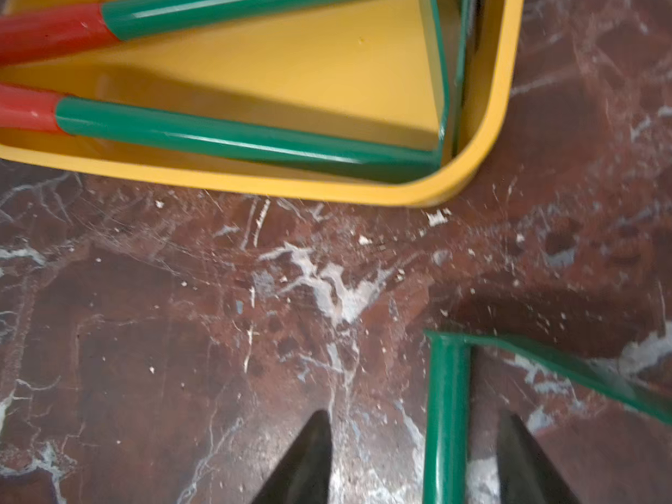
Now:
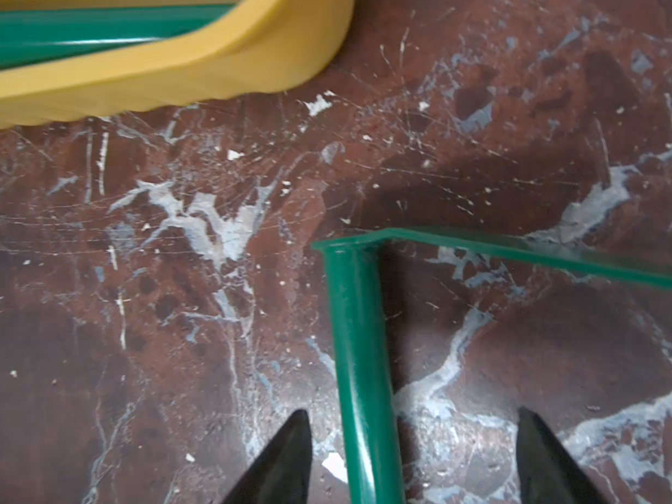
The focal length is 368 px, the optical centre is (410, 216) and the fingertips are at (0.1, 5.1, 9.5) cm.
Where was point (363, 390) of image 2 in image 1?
[446, 460]
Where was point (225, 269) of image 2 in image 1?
[340, 327]
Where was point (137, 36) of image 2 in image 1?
[329, 155]
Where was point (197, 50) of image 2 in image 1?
[396, 197]
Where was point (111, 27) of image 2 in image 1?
[313, 146]
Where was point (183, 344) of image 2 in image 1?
[294, 380]
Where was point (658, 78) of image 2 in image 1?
out of view
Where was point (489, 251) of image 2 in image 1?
[559, 370]
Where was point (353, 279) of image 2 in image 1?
[453, 367]
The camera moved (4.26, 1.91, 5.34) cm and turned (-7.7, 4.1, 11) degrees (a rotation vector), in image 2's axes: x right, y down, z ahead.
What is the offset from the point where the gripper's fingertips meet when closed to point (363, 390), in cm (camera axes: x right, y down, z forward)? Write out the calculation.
Same point in image 1: (446, 460)
Lens distortion: small
Corrected for the turn = (446, 460) rotated by (7.7, -4.1, -11) degrees = (456, 385)
Disparity in x = 456 - 363 = 93 px
Pixels from centre = 456 - 410 = 46 px
Depth = (focal length * move right - pixels from centre * move ahead) / disparity = (368 * 4.26 - 46 * 5.34) / 93 = (1567.68 - 245.64) / 93 = 1322.04 / 93 = 14.2 cm
Right of the camera ~ -1.8 cm
Down from the camera ~ 6.3 cm
Offset = (right, down, depth) - fingertips = (-1.8, 6.3, 14.2) - (0.1, 5.1, 9.5) = (-1.9, 1.2, 4.7) cm
Between the fingers? no
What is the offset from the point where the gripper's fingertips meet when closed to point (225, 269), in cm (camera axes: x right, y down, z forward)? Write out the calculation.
Same point in image 1: (340, 327)
Lens distortion: small
Corrected for the turn = (340, 327) rotated by (7.7, -4.1, -11) degrees = (333, 290)
Disparity in x = 333 - 225 = 108 px
Pixels from centre = 333 - 410 = -77 px
Depth = (focal length * move right - pixels from centre * move ahead) / disparity = (368 * 4.26 - (-77) * 5.34) / 108 = (1567.68 - (-411.18)) / 108 = 1978.86 / 108 = 18.3 cm
Right of the camera = (x - centre x) * depth / focal length = (225 - 410) * 18.3 / 368 = -9.2 cm
Down from the camera = (y - centre y) * depth / focal length = (269 - 216) * 18.3 / 368 = 2.6 cm
Offset = (right, down, depth) - fingertips = (-9.2, 2.6, 18.3) - (0.1, 5.1, 9.5) = (-9.3, -2.5, 8.8) cm
Between the fingers? no
